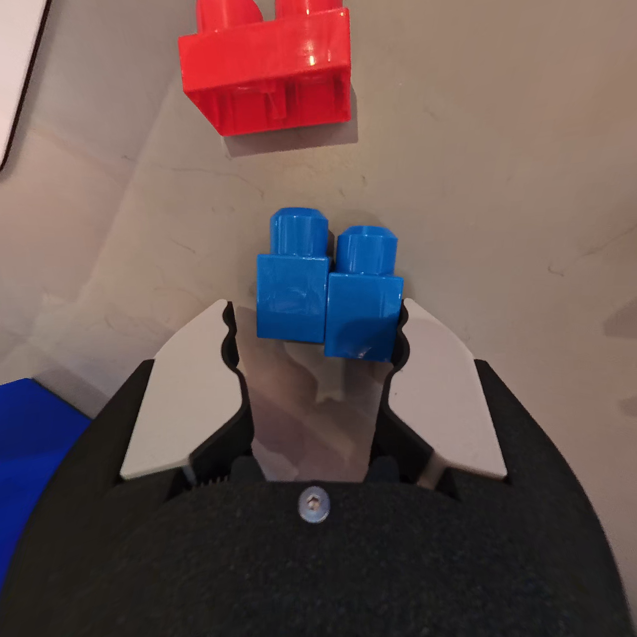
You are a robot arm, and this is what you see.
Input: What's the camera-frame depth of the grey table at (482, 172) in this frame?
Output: Approximately 12.4 centimetres.
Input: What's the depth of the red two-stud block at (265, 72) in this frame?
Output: Approximately 9.6 centimetres.
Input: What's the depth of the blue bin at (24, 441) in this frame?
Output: Approximately 15.1 centimetres.
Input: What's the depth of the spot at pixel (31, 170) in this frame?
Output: Approximately 14.9 centimetres.
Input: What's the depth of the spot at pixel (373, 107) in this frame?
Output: Approximately 12.3 centimetres.
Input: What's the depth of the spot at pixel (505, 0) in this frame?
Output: Approximately 10.8 centimetres.
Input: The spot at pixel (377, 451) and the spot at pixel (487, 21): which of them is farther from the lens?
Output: The spot at pixel (377, 451).
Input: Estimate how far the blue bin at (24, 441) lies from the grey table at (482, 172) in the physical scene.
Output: Approximately 28.0 centimetres.
